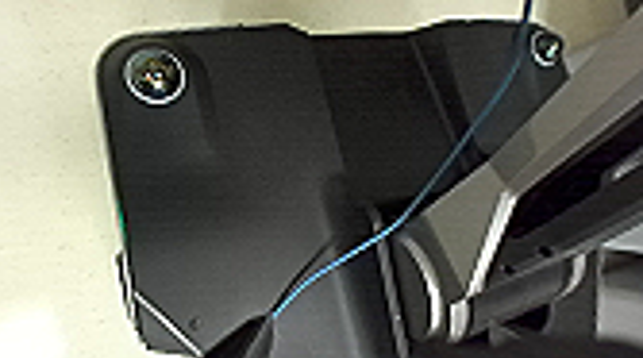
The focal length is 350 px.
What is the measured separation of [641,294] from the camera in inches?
31.61

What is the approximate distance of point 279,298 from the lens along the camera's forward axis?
33.2cm

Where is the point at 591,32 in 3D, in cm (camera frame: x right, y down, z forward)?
(80.4, -43.7, 104.8)

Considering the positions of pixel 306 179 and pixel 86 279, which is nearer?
pixel 306 179

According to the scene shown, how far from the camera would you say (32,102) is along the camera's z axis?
55.1 cm

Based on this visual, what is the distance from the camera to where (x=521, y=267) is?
0.303m

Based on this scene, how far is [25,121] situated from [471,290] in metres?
0.668

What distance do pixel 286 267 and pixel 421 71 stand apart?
0.339m

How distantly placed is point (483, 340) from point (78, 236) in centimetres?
59.2

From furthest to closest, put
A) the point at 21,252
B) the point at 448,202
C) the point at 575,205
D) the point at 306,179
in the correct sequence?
1. the point at 21,252
2. the point at 306,179
3. the point at 448,202
4. the point at 575,205

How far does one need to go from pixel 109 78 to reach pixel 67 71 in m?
0.336

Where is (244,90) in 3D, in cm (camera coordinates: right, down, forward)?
(-8.1, -9.4, 37.0)

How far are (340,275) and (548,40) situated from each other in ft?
1.549

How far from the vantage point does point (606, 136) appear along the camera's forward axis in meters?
0.193

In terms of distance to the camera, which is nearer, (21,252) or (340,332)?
(340,332)

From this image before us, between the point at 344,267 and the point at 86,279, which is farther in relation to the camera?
the point at 86,279

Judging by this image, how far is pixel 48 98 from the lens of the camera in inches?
21.98

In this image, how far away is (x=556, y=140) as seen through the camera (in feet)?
0.695

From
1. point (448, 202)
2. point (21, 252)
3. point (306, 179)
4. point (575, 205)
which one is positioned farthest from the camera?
point (21, 252)

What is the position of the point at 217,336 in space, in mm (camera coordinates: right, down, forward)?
(-94, 143, 315)

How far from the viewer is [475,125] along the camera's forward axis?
443 mm

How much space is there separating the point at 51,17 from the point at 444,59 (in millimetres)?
626

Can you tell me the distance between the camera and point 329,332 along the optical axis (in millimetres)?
336
